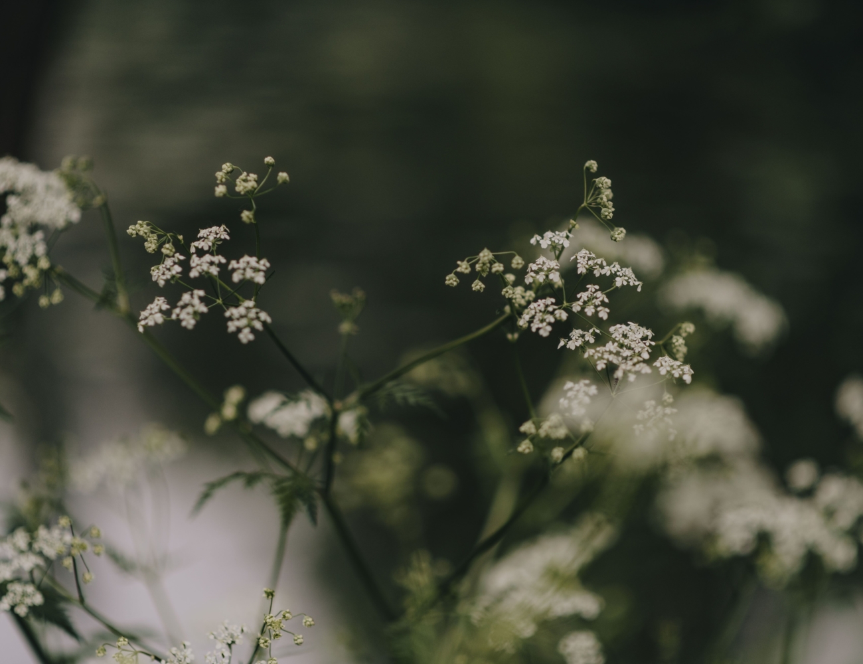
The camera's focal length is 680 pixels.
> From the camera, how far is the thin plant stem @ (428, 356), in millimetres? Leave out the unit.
158
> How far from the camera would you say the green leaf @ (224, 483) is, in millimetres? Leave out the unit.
151
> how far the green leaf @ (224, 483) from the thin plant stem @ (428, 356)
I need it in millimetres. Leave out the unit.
53
